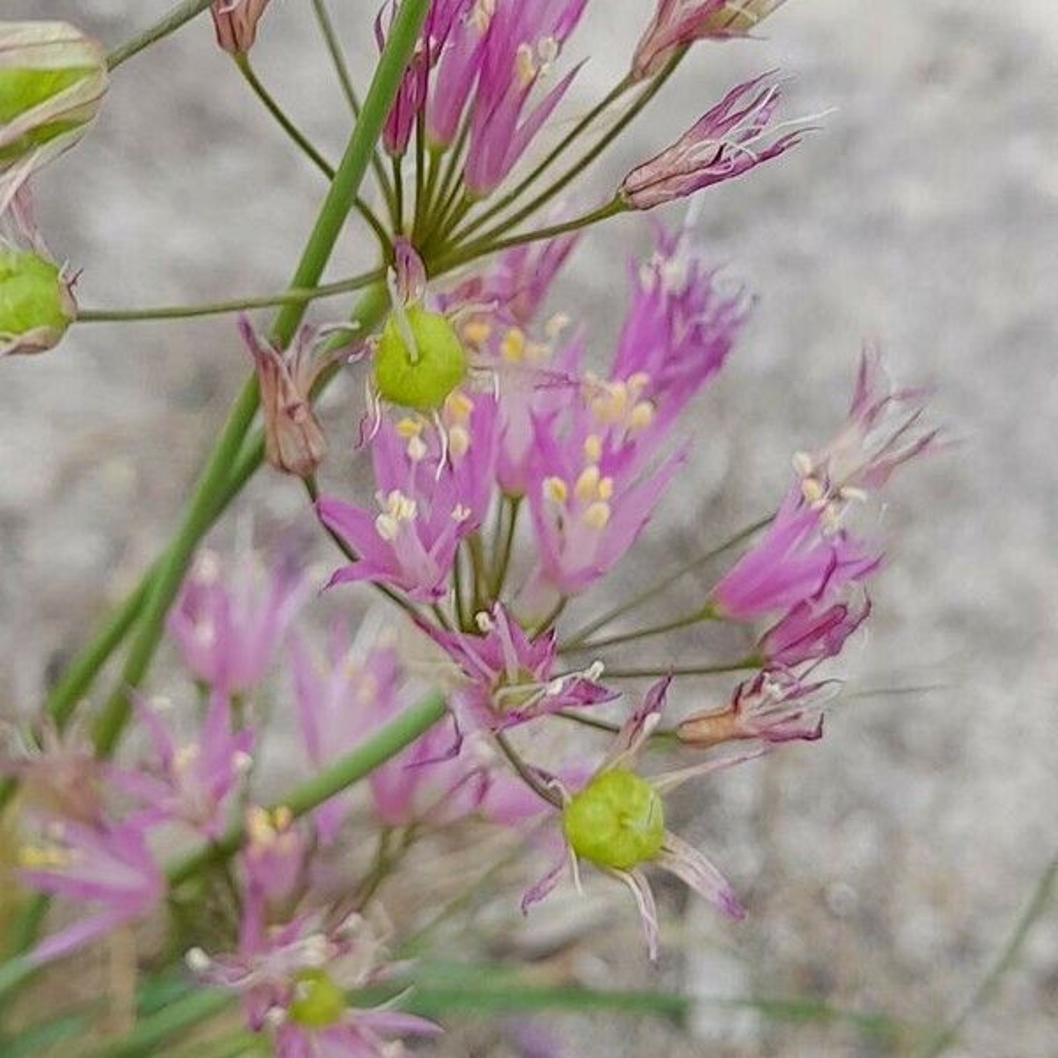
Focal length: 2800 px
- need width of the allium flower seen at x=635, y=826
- 10 mm
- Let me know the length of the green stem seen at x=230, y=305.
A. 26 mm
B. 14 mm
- B
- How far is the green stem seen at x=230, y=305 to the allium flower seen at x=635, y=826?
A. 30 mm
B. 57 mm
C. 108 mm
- A
